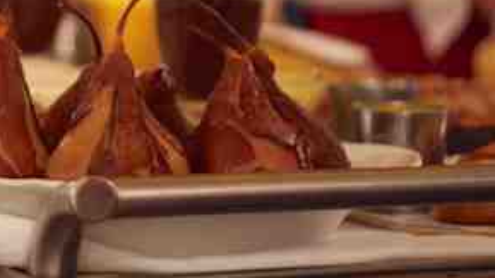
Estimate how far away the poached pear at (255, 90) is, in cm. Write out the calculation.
Opposite edges: (207, 5), (207, 173)
True size ≈ 8.6 cm
Size in pixels = 173 − 5 = 168 px
Focal length ≈ 2390 px
Depth = focal length × true size ÷ size in pixels = 2390 × 8.6 ÷ 168 = 122.3 cm
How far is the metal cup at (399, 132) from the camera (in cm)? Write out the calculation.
Opposite edges: (351, 126), (446, 137)
True size ≈ 5.6 cm
Size in pixels = √((446 − 351)² + (137 − 126)²) = 96 px
Depth = focal length × true size ÷ size in pixels = 2390 × 5.6 ÷ 96 = 139.4 cm
